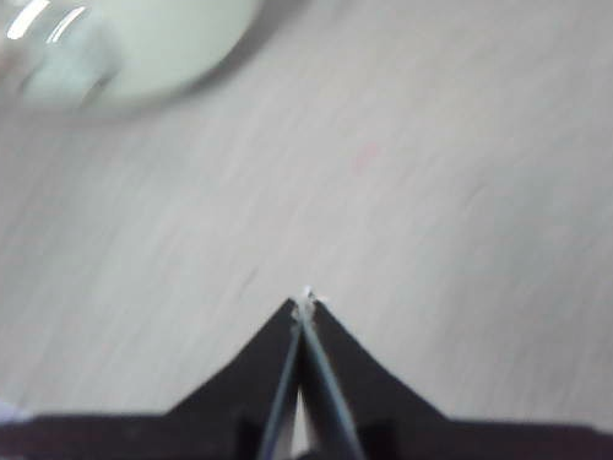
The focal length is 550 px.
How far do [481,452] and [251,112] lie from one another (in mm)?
414

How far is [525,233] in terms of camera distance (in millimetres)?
424

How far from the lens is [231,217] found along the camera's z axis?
41.2cm

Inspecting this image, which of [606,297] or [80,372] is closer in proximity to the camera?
[80,372]

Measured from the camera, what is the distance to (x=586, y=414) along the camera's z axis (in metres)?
0.376

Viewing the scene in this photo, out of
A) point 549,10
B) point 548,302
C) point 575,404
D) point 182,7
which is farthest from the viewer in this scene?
point 549,10

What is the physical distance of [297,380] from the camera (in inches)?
4.49

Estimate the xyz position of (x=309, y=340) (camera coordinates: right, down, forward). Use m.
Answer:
(0.001, 0.021, 0.109)

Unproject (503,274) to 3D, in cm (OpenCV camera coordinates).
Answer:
(14.5, 3.2, 41.0)

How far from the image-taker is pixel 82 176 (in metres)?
0.415

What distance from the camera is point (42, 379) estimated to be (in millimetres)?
360

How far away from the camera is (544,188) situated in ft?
1.446

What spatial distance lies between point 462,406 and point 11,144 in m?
0.377

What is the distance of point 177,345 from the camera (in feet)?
1.230

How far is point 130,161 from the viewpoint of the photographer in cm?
42.2

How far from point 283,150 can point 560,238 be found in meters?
0.224

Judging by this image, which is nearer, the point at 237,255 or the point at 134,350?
the point at 134,350

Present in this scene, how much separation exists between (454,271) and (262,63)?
23.4cm

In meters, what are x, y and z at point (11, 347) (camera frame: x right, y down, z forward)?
(-0.192, 0.076, 0.366)

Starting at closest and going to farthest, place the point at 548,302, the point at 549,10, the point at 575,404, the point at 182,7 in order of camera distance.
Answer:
1. the point at 182,7
2. the point at 575,404
3. the point at 548,302
4. the point at 549,10

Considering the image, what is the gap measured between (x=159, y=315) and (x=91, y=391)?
62 millimetres

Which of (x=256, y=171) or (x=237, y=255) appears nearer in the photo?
(x=237, y=255)

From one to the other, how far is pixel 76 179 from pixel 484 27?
0.378 metres
